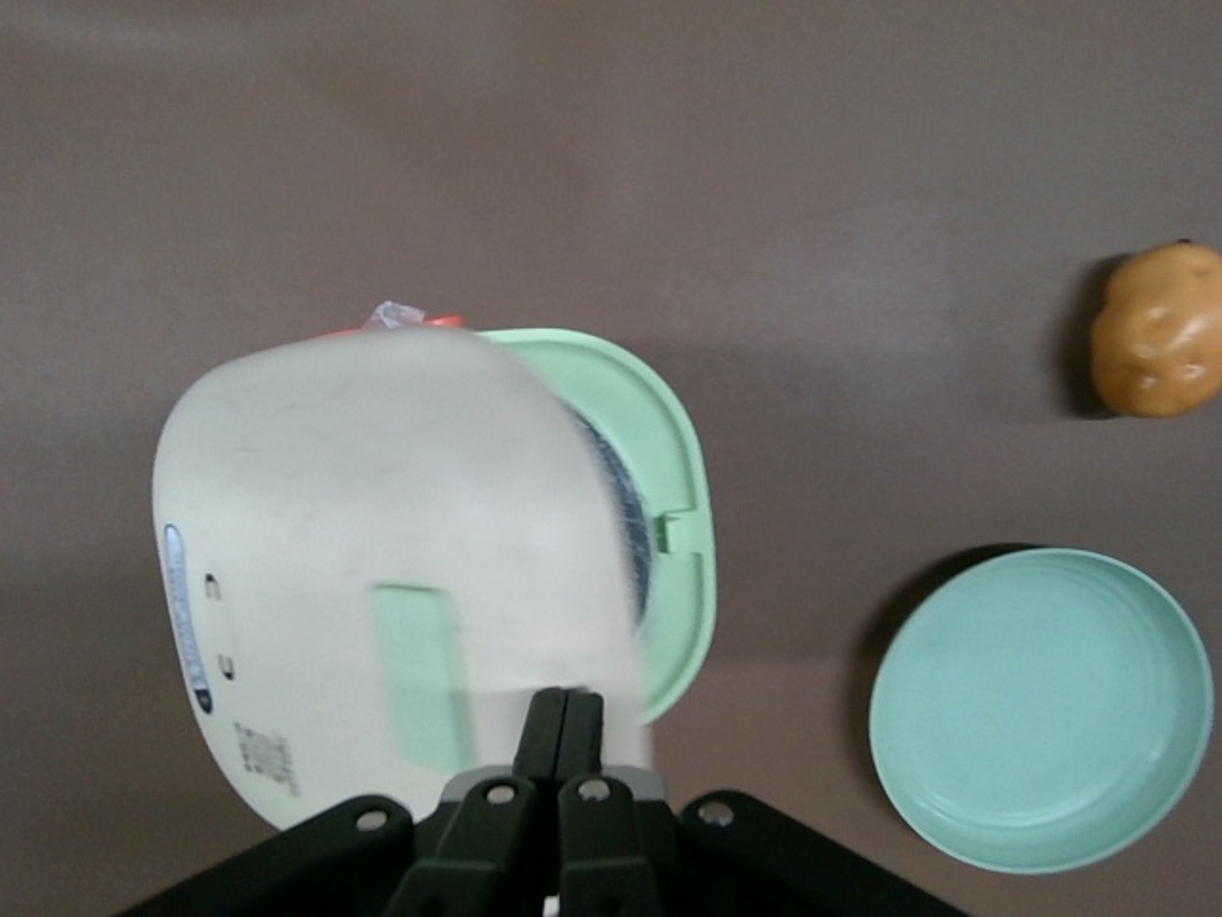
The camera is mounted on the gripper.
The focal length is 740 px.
1. Which would a lidar pulse from the camera bounce back from sooner: the brown potato or the small pale green button at pixel (422,658)?
the small pale green button
2. To drag the small pale green button at pixel (422,658) away from the brown potato, should I pull it rightward in the picture?
no
3. Which would survive longer if the image were gradually cropped from the right: the small pale green button at pixel (422,658) or the brown potato?
the small pale green button
4. In OpenGL-style texture coordinates with v = 0 at the bottom of the image, which has the smaller v, the brown potato or the small pale green button at pixel (422,658)?
the small pale green button
5. Would the small pale green button at pixel (422,658) need a longer hook than the brown potato to pull it in to the camera?
no
